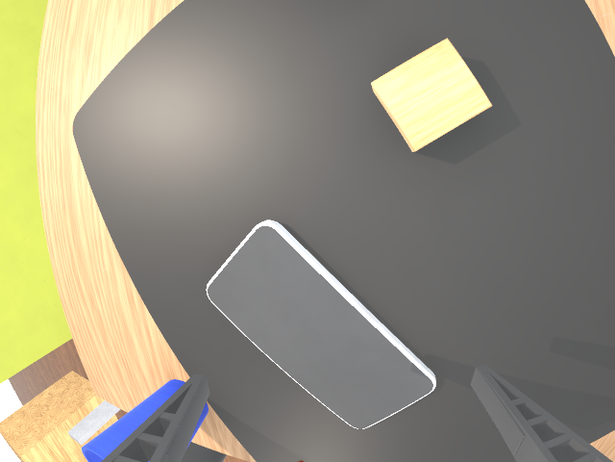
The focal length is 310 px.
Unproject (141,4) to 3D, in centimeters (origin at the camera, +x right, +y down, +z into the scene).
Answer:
(-12.9, -17.6, 17.4)

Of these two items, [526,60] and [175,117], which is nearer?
[526,60]

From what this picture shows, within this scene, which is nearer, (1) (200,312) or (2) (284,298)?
(2) (284,298)

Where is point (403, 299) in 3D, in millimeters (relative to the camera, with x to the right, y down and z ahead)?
(56, 41, 175)

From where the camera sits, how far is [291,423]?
225mm

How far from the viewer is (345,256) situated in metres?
0.179

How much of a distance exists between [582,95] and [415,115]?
11.2 cm

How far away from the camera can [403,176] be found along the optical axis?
6.28 inches

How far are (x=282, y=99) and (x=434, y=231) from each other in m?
0.112

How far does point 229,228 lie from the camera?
0.195 metres

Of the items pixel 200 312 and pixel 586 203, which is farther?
pixel 200 312

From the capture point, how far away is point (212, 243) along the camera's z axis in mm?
201

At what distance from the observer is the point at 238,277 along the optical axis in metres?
0.192

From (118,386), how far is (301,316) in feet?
0.904

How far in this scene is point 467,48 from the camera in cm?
13.3

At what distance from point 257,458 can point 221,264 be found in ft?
0.692

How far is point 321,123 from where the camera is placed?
164mm
